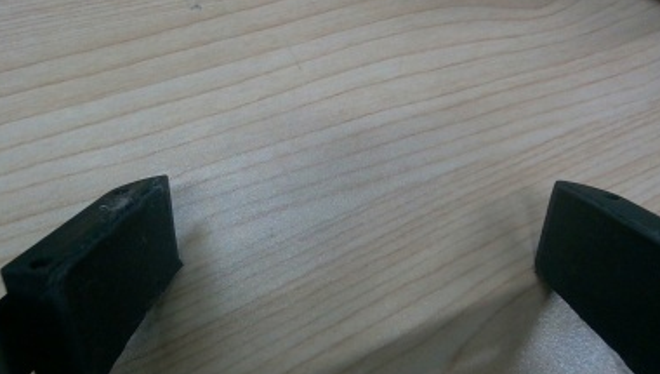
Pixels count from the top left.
Could you check if the spot at (370, 87) is closer to the camera than 6 centimeters? Return a boolean.
False
For this image, determine the depth of the spot at (327, 77). A rough figure will do.
12 centimeters
Need depth of the spot at (310, 42) from the camera. A rough figure will do.
13 centimeters
What's the 3D distance the spot at (370, 87) to the spot at (310, 42)? A rough figure will do.
3 centimeters
How far off is the spot at (497, 171) from whoever took this picture? A rough figure will do.
11 centimeters
Checking: how far is the spot at (162, 261) from my camera right now? A rough figure will do.
8 centimeters
I need the actual distance from the spot at (150, 233) to the spot at (497, 171), not the on-screen one. A rough figure will do.
9 centimeters
